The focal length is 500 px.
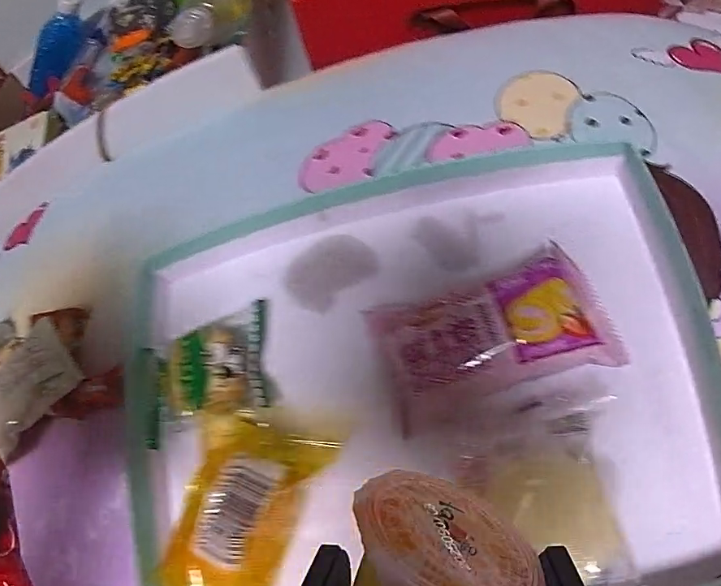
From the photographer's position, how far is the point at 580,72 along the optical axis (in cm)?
30.2

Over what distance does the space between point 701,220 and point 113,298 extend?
370 millimetres

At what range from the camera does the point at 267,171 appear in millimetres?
332

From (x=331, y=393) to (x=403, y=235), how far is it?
9.3cm

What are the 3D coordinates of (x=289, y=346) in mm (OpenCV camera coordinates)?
(-37, 27, 262)

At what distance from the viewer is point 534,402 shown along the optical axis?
21.0 cm

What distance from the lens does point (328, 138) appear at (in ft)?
1.085

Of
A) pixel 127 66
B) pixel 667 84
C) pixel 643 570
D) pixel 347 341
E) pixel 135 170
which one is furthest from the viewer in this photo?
pixel 127 66

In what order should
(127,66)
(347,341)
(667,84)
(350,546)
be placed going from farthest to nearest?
(127,66)
(667,84)
(347,341)
(350,546)

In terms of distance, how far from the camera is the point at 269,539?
195 millimetres

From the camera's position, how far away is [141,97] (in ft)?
1.213

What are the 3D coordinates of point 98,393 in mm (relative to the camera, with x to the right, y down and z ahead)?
(-163, 51, 274)

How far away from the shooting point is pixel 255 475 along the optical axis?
191mm

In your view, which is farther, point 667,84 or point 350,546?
point 667,84

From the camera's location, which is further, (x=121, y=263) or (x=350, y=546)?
(x=121, y=263)

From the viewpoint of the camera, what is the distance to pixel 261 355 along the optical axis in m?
0.262

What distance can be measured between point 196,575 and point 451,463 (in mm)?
126

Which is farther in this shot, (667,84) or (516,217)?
(667,84)

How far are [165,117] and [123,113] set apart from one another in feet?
0.125

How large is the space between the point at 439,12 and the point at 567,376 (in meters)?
0.335

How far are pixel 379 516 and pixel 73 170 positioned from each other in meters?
0.449

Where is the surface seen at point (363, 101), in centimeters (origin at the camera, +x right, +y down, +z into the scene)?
(-0.2, -13.9, 34.2)

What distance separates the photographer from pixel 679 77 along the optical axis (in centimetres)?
28.3
